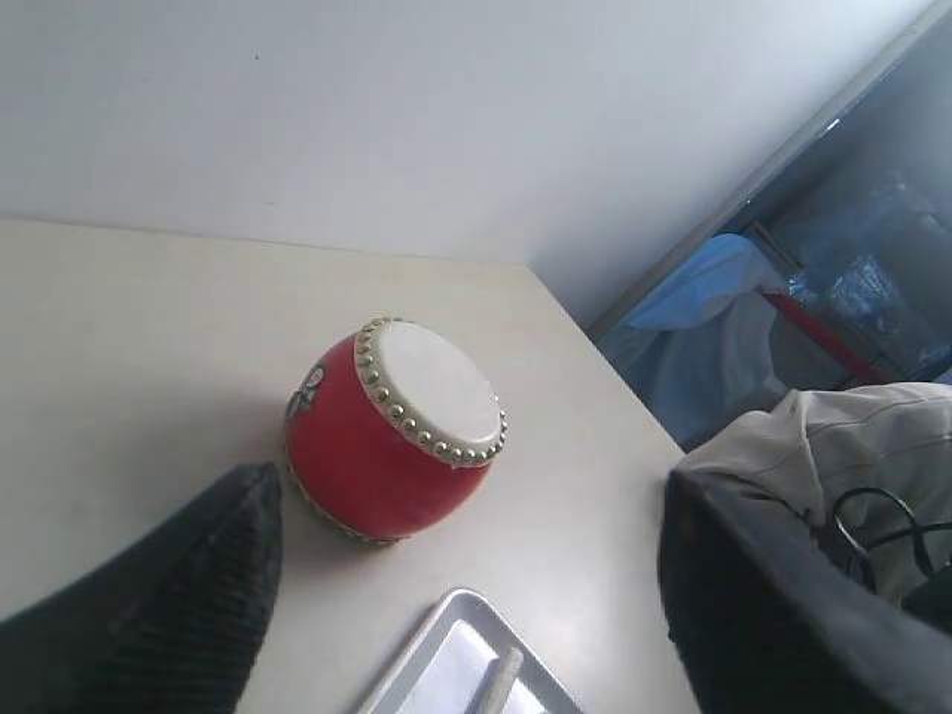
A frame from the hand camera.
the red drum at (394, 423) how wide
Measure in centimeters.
14.5 cm

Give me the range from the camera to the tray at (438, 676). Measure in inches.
17.8 in

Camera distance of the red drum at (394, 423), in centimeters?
43.4 cm

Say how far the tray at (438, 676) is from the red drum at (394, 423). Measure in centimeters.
16.0 cm

